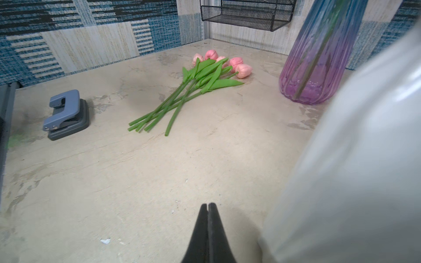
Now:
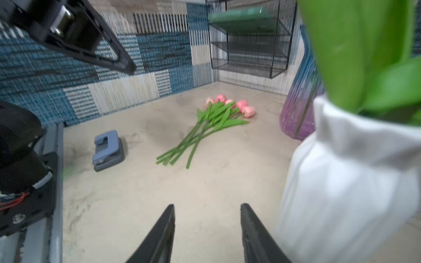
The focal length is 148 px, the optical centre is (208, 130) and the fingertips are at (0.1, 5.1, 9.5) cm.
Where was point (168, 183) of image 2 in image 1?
[141, 153]
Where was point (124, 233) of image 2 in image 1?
[79, 215]
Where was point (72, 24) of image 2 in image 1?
out of view
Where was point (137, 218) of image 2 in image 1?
[98, 196]
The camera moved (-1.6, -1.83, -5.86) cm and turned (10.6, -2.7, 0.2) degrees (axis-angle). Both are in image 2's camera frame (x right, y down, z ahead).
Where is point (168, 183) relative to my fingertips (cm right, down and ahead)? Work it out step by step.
Same point in image 1: (141, 153)
Lens distortion: small
Corrected for the turn = (141, 153) rotated by (-10.6, 2.7, -0.2) degrees = (146, 182)
Shift in x = 146 - 168 = -22 px
Pixels from centre = 146 - 208 = -62 px
Depth = (focal length · move right - pixels from centre · move ahead) / shift = (148 · (-1.6) - (-62) · (-5.86)) / (-22) = (-236.8 - 363.32) / (-22) = -600.12 / (-22) = 27.3 cm
Right of the camera ≈ -7.4 cm
Down from the camera ≈ 9.2 cm
Offset = (right, down, depth) - fingertips = (-7.4, 9.2, 27.3) - (0.1, 5.1, 9.5) = (-7.5, 4.1, 17.8) cm
Is that point where the fingertips would close? no
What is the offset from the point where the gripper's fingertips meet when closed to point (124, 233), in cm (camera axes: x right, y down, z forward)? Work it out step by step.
Same point in image 1: (79, 215)
Lens distortion: small
Corrected for the turn = (79, 215) rotated by (-10.6, 2.7, -0.2) degrees = (75, 252)
Shift in x = 75 - 124 = -49 px
Pixels from centre = 75 - 208 = -133 px
Depth = (focal length · move right - pixels from centre · move ahead) / shift = (148 · (-1.6) - (-133) · (-5.86)) / (-49) = (-236.8 - 779.38) / (-49) = -1016.18 / (-49) = 20.7 cm
Right of the camera ≈ -11.7 cm
Down from the camera ≈ 13.4 cm
Offset = (right, down, depth) - fingertips = (-11.7, 13.4, 20.7) - (0.1, 5.1, 9.5) = (-11.8, 8.3, 11.2) cm
Is that point where the fingertips would close? no
